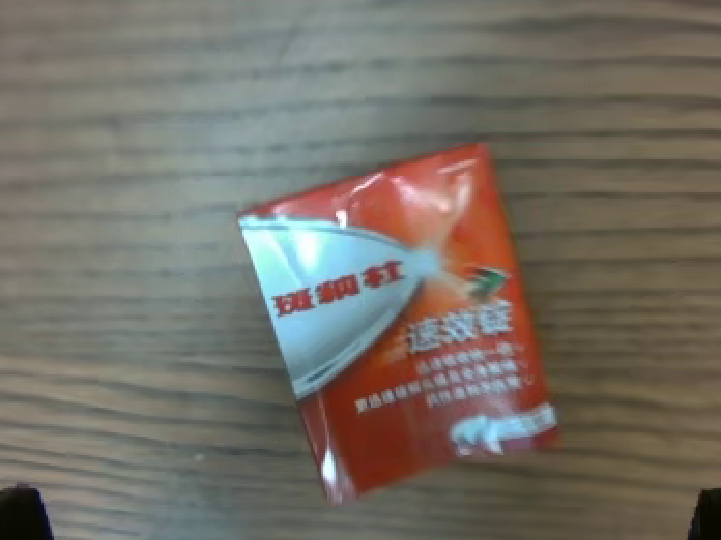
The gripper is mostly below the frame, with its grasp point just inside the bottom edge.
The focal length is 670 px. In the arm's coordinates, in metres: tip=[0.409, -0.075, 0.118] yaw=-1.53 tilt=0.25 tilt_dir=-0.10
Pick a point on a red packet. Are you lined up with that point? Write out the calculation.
Red packet: pixel (380, 251)
Going straight down, the gripper lands at: (347, 345)
Error right in the image ≈ 0.009 m
Error up in the image ≈ 0.027 m
Image right, in the arm's axes = (cos(yaw), sin(yaw)) = (cos(-1.53), sin(-1.53)) = (0.041, -0.999)
Image up, in the arm's axes = (-sin(yaw), cos(yaw)) = (0.999, 0.041)
Move = error right × image right + error up × image up = 0.009 × (0.041, -0.999) + 0.027 × (0.999, 0.041) = (0.027, -0.008) m
New position = tip + move = (0.409, -0.075) + (0.027, -0.008) = (0.436, -0.083) m
Length of the move = √(0.027² + (-0.008)²) = 0.028 m
Lined up (within 0.02 m)? 0.028 ≥ 0.02, so no
